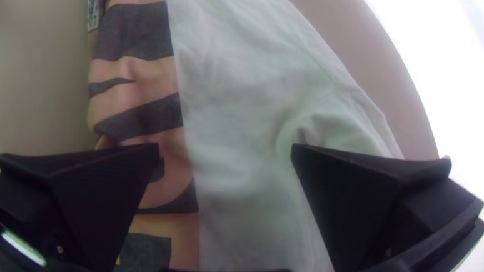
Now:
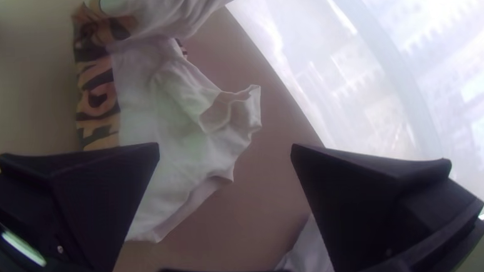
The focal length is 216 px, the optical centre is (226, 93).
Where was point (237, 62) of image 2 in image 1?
[389, 87]
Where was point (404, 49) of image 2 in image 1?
out of view
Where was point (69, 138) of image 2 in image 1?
hidden
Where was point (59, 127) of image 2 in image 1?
hidden
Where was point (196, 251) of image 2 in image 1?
out of view
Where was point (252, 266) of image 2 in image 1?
out of view
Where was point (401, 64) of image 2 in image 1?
out of view
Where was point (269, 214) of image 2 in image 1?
out of view
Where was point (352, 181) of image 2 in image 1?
on the gripper
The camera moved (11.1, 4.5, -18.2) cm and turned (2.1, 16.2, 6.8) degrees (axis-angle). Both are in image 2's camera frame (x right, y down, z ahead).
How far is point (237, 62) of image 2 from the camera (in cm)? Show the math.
In image 1: (389, 87)
Lens distortion: too large to triangulate
Depth by eye: about 43.9 cm
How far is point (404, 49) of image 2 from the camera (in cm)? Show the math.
In image 1: out of view, so can't triangulate
Depth by eye: about 37.1 cm
